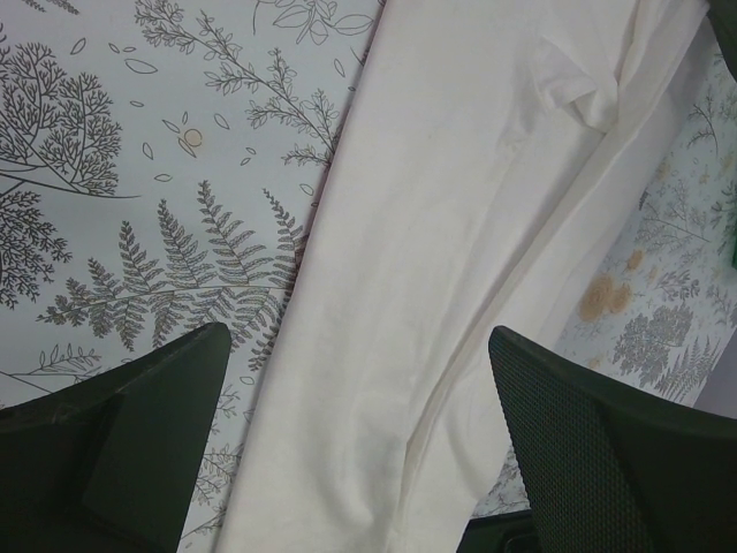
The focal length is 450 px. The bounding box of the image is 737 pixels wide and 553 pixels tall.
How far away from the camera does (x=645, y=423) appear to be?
7.1cm

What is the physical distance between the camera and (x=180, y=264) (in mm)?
209

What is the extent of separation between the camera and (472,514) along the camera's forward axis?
426 millimetres

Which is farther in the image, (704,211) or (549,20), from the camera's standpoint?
(704,211)

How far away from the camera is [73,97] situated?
16.7cm

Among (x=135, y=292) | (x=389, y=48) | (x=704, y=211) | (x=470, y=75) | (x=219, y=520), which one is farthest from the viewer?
(x=704, y=211)

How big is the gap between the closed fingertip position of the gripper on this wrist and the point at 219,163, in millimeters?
108

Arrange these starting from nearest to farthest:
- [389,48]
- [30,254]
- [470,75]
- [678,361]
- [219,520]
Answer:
[30,254] → [389,48] → [470,75] → [219,520] → [678,361]

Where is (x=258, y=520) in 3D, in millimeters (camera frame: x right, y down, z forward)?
(-65, 154, 288)

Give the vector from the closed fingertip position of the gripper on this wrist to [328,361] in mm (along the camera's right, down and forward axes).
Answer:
(-17, 30, 123)

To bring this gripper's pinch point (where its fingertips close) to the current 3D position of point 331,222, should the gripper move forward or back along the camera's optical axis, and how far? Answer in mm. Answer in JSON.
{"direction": "forward", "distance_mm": 91}

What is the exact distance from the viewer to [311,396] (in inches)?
10.82

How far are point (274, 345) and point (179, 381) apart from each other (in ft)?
0.455

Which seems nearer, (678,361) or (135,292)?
(135,292)

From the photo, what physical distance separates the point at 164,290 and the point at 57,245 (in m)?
0.046

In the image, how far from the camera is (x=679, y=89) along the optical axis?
1.168 ft

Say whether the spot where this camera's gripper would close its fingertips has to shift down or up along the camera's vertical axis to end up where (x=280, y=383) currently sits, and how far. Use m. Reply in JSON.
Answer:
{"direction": "down", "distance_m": 0.041}

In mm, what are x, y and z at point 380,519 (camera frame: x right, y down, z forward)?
(15, 167, 315)

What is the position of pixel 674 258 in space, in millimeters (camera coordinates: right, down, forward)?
(317, -22, 449)

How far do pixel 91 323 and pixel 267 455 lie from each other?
0.432ft

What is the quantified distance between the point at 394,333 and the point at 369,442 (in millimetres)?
85

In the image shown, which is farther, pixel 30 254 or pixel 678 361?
pixel 678 361

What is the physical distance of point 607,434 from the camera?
78 mm

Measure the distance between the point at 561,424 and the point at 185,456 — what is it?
91 mm

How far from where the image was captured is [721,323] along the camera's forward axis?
0.574 meters

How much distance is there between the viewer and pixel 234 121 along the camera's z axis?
19.9 cm

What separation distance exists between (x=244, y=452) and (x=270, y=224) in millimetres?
137
